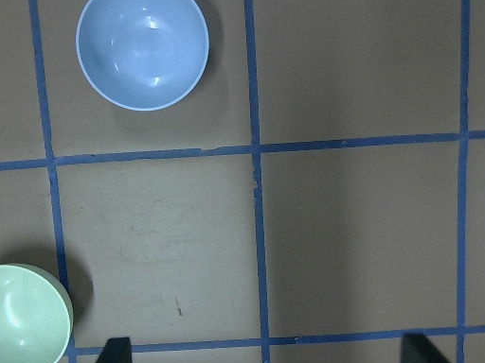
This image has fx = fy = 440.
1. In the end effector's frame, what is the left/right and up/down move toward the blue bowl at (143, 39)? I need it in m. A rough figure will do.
Go 0.11 metres to the left and 0.18 metres up.
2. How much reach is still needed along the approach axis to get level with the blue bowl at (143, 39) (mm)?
About 348 millimetres, forward only.
